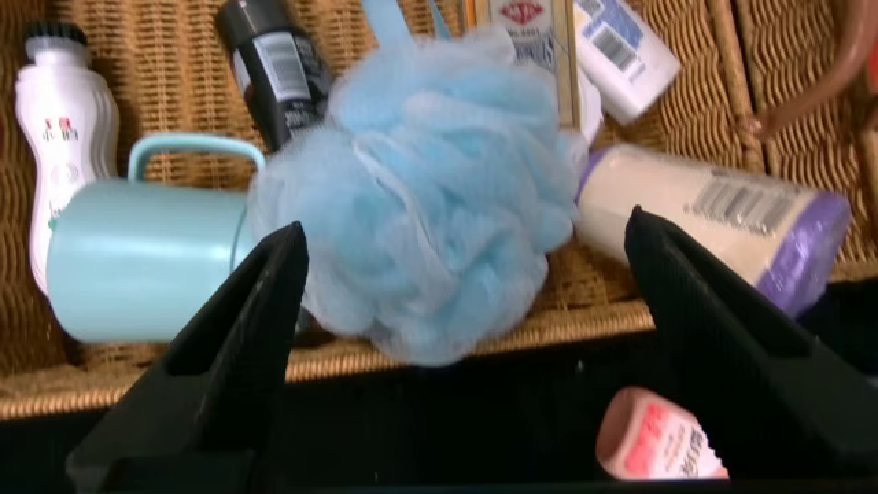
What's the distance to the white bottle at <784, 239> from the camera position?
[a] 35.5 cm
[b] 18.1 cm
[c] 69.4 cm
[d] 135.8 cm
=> b
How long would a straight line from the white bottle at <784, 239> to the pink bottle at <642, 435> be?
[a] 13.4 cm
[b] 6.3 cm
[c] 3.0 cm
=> a
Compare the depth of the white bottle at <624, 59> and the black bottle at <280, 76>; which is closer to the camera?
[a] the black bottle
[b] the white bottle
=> a
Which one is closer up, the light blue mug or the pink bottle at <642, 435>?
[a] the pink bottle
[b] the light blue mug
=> b
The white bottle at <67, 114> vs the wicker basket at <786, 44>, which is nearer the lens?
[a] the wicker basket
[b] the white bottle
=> b
